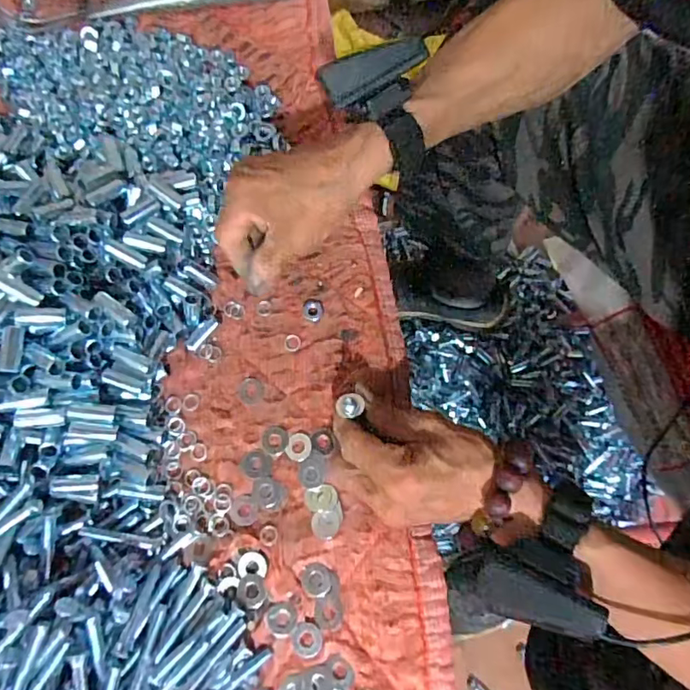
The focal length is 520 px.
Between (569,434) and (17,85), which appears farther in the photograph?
(569,434)

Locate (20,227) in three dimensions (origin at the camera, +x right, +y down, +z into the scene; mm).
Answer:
(-261, -95, 408)

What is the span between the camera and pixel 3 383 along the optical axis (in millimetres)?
365

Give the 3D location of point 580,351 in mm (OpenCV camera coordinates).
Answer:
(366, 9, 834)

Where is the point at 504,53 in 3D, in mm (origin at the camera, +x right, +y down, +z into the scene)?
(108, -198, 349)

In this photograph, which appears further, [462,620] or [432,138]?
[462,620]

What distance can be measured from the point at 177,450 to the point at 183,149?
10.46 inches

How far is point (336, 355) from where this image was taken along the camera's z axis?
43.7 cm

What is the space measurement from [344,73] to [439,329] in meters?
0.57

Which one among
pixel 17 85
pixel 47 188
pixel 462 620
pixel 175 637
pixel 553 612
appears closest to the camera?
pixel 553 612

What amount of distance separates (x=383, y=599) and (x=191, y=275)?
0.957ft

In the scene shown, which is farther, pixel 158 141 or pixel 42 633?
pixel 158 141

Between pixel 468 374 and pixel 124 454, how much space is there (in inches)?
22.06

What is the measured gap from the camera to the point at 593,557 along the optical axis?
12.99 inches

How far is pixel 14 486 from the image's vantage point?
0.37 m

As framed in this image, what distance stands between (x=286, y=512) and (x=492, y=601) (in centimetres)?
15.5

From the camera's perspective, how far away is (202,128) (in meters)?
0.46

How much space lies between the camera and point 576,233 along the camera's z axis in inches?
20.37

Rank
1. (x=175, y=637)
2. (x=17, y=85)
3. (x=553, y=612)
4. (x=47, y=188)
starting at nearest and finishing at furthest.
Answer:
1. (x=553, y=612)
2. (x=175, y=637)
3. (x=47, y=188)
4. (x=17, y=85)

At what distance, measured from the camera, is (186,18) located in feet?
1.71

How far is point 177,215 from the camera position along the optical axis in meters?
0.44

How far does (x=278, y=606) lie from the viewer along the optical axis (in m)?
0.38

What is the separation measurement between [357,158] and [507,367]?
56.2cm
